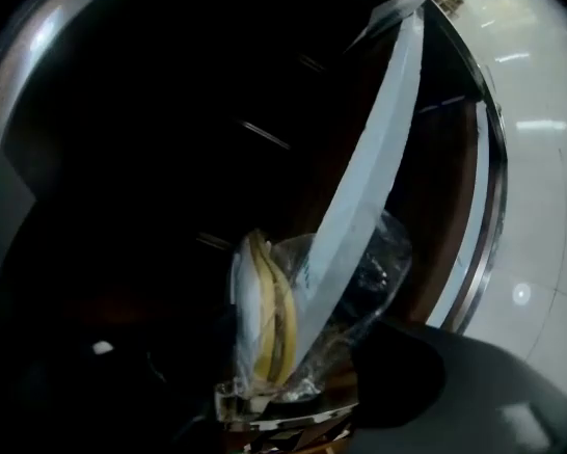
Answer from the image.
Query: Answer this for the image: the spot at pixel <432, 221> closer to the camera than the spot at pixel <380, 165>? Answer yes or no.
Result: no
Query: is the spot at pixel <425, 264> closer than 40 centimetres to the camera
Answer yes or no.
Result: yes
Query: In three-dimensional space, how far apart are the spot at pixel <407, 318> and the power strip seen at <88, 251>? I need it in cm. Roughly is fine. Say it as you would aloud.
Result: not in view
